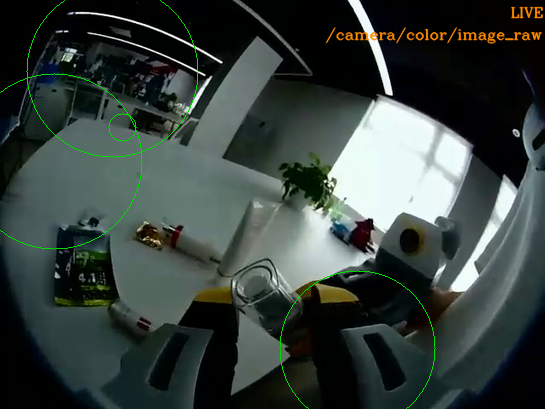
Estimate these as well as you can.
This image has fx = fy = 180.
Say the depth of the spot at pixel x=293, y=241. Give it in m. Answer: 0.67 m
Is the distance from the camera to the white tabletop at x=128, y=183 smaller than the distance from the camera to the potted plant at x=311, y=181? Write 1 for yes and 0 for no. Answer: 1
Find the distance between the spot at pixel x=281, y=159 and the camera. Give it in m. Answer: 3.09 m
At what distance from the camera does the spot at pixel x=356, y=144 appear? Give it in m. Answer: 2.41 m
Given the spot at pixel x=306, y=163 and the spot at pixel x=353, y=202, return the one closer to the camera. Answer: the spot at pixel x=353, y=202
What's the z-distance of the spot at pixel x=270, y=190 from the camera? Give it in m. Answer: 1.21 m
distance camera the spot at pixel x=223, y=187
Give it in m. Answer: 0.77 m
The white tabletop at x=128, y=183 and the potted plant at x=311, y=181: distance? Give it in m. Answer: 0.91 m
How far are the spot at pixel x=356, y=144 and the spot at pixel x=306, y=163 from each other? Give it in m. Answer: 0.86 m
